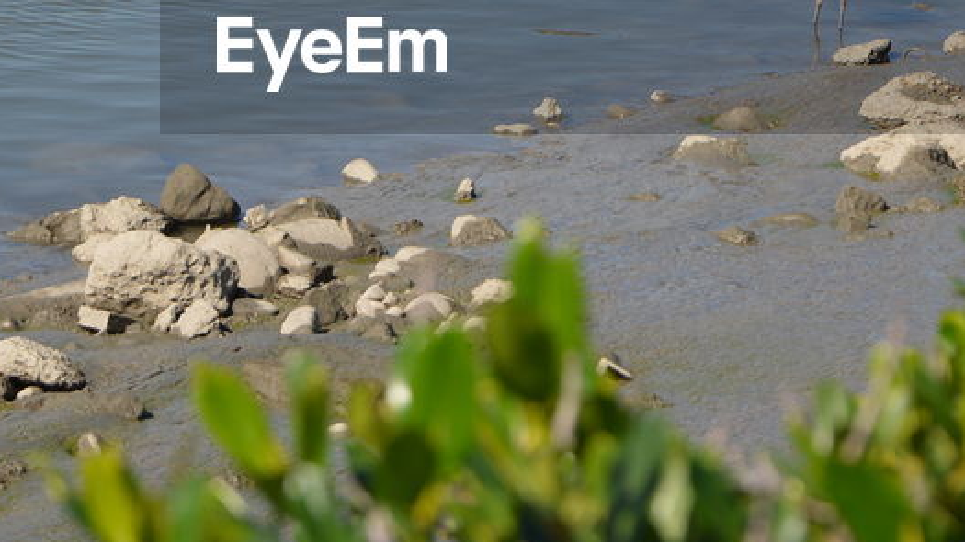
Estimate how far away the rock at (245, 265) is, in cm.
1696.9
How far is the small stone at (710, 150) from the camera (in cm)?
2051.6
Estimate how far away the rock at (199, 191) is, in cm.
1918.7
